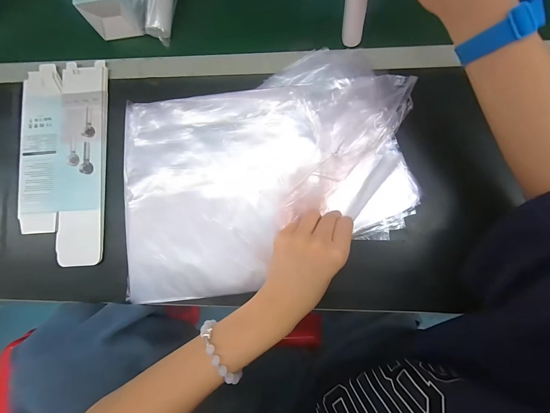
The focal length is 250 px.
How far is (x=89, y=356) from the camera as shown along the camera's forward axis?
24.5cm

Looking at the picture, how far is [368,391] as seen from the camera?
286mm

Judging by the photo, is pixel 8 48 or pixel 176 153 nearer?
pixel 176 153

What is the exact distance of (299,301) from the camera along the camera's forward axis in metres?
0.242

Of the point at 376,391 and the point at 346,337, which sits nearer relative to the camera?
the point at 376,391

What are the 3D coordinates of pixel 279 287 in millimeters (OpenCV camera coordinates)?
(5, 79, 245)

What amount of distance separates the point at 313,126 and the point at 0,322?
1.479 meters

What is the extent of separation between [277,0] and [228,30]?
0.349 feet

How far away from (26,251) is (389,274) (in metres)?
0.531

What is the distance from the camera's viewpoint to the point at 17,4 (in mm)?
416

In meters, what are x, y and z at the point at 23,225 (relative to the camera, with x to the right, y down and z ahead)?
(-0.335, 0.025, 0.336)

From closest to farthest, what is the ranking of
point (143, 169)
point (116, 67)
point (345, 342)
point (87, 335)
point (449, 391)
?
point (449, 391), point (87, 335), point (143, 169), point (116, 67), point (345, 342)

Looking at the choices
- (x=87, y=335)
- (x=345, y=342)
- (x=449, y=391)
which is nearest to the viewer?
(x=449, y=391)

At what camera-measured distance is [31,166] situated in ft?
1.122

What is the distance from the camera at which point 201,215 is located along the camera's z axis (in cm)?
29.9

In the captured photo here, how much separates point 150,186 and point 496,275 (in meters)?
0.377

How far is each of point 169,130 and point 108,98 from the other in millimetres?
111

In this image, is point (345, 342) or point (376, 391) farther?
point (345, 342)

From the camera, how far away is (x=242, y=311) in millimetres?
248

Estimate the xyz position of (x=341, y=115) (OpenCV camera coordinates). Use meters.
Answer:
(0.085, -0.115, 0.320)

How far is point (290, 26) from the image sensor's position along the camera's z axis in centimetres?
49.3

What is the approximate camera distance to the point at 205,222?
29.8cm

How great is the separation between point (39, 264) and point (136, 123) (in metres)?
0.305
